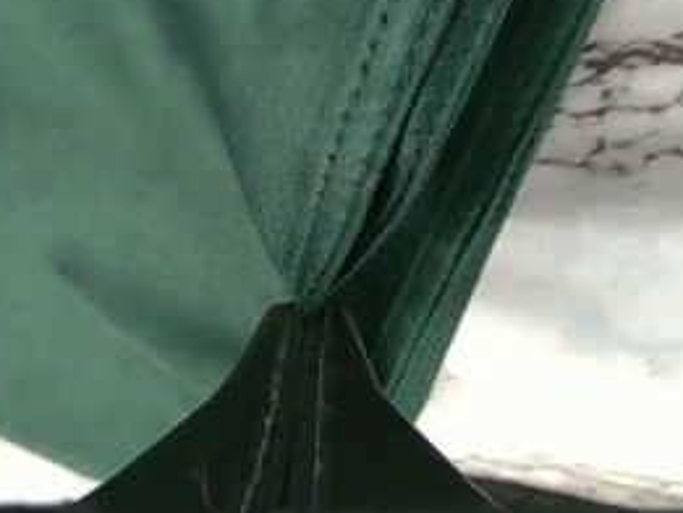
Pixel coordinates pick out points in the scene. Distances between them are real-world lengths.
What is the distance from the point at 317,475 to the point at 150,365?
0.13 metres

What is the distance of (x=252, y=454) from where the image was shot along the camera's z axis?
94 mm

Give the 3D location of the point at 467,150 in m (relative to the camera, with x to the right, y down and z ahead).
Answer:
(0.018, -0.015, 0.144)

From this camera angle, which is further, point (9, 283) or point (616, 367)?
point (9, 283)

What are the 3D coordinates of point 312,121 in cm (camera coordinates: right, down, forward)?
(-0.4, -2.0, 14.8)

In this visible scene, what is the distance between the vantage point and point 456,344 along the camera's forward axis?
0.603 feet

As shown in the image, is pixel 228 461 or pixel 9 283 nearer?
pixel 228 461

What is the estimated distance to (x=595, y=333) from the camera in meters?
0.17

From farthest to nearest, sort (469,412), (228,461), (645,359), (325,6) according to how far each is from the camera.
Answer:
(469,412) > (645,359) > (325,6) > (228,461)

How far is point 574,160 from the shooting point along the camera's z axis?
0.480 feet

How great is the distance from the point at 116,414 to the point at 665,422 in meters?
0.12

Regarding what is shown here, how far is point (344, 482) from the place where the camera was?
0.09 m

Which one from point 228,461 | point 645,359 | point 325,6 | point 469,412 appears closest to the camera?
point 228,461

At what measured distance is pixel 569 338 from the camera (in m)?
0.17

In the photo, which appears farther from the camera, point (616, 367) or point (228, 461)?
point (616, 367)

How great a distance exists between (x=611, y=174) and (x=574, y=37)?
2.6 centimetres

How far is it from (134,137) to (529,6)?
0.236 feet

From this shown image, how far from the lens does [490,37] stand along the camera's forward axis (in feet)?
0.43

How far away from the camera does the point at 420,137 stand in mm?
141

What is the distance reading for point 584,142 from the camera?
14.3 centimetres

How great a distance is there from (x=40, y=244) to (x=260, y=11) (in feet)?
0.26

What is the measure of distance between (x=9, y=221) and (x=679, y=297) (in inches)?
4.80

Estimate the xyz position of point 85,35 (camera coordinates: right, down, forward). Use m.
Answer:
(-0.040, -0.034, 0.157)
